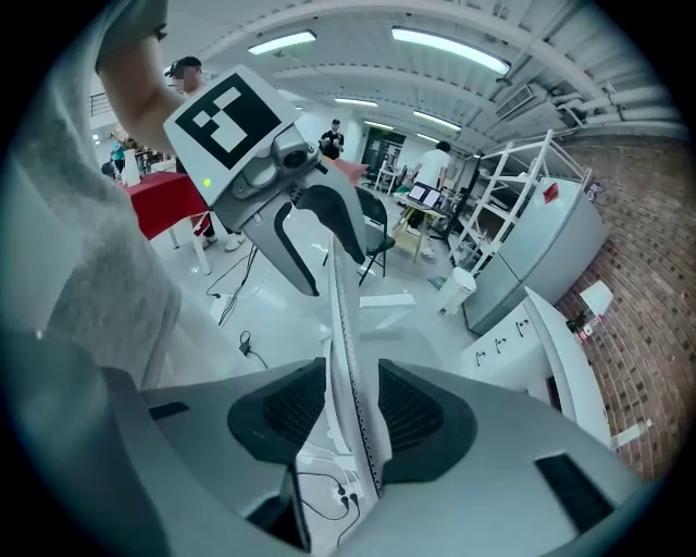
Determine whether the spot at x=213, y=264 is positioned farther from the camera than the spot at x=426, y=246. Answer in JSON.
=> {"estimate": false}
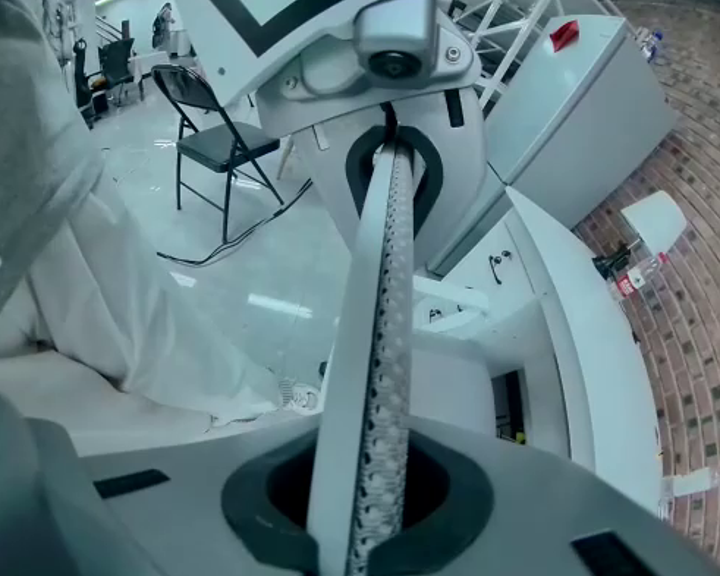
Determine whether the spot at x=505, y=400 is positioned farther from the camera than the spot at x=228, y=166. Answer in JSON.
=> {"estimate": true}
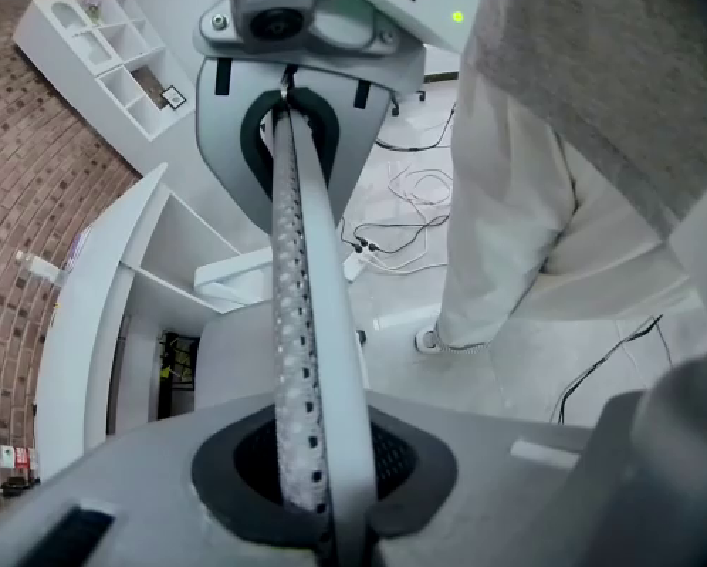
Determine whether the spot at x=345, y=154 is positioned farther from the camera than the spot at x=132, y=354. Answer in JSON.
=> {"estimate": false}
